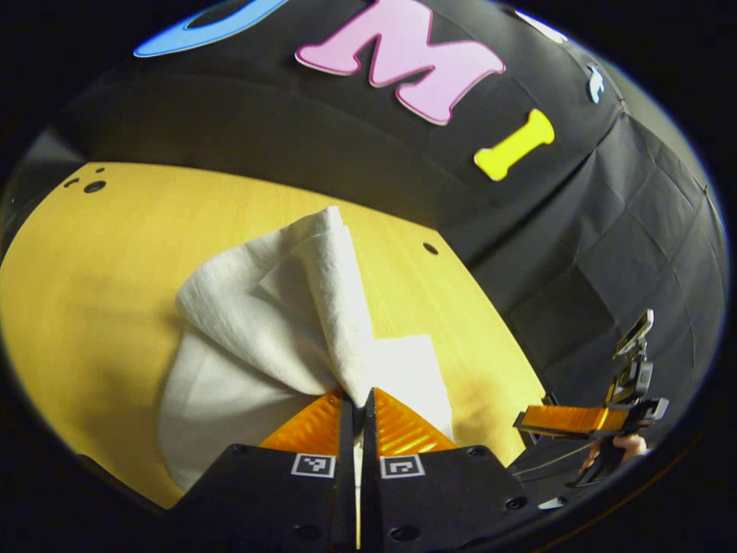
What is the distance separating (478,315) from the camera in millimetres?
567

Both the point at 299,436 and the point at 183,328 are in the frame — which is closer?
the point at 299,436

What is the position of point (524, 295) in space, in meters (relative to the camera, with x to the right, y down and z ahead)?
(0.694, 0.091, 0.929)

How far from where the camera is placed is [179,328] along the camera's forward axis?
0.189m

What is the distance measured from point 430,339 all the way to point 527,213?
0.798 meters

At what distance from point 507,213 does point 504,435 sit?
80.0 cm

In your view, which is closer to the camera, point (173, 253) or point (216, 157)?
point (173, 253)

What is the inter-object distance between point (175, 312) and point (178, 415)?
126mm

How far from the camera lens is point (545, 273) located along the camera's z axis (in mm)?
862

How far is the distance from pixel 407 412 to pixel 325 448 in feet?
0.152

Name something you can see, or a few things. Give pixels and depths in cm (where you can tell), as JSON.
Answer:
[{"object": "white trousers", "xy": [300, 306], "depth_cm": 13.5}, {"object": "wooden table", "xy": [91, 292]}]

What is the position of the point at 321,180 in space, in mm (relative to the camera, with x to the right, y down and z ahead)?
(-98, -231, 478)

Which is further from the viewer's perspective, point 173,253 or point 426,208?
point 426,208

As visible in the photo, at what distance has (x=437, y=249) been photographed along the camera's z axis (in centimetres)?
70.8

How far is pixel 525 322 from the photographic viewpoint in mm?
924

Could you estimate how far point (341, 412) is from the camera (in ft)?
0.322

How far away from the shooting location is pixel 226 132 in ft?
1.024

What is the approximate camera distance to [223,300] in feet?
0.455
